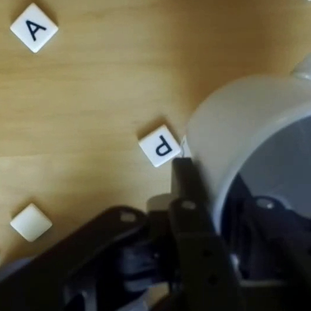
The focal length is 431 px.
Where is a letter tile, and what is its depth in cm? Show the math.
Location: (158, 146)
Edge pixels: (145, 155), (174, 137)
Size in the image = sqrt((174 - 145)^2 + (155 - 137)^2) = 34 px
Actual size ≈ 2.0 cm
Depth = focal length * actual size / size in the image = 431 * 2.0 / 34 = 25.4 cm
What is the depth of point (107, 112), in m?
0.244
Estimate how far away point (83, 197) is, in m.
0.258
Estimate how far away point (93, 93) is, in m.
0.241
